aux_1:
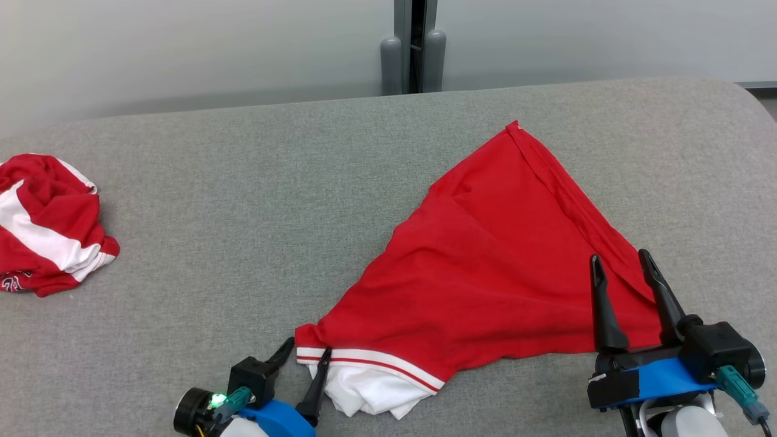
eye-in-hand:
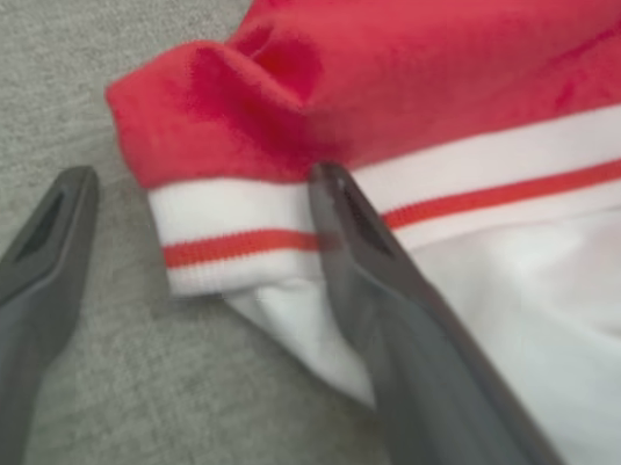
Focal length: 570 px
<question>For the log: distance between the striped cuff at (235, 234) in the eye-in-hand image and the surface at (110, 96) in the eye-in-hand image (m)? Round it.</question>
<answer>0.03 m</answer>
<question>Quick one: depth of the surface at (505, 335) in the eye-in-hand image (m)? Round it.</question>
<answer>0.09 m</answer>
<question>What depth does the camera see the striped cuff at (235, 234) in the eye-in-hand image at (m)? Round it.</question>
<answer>0.10 m</answer>
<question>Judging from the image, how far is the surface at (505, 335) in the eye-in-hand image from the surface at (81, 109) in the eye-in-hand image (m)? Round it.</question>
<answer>0.09 m</answer>
